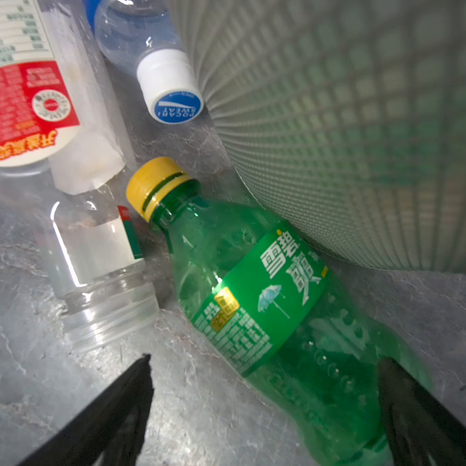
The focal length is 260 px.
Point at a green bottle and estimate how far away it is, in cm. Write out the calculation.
Position in the image: (268, 303)
Endpoints: (220, 353), (322, 261)
Span in pixels = √((322 - 220)² + (353 - 261)²) = 137 px
Actual span ≈ 5.4 cm
Distance = focal length × actual span / span in pixels = 260 × 5.4 / 137 = 10.2 cm
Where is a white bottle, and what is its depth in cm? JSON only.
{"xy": [139, 41], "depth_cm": 13.2}
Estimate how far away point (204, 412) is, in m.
0.146
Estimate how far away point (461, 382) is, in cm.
15.1
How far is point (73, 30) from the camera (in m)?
0.124
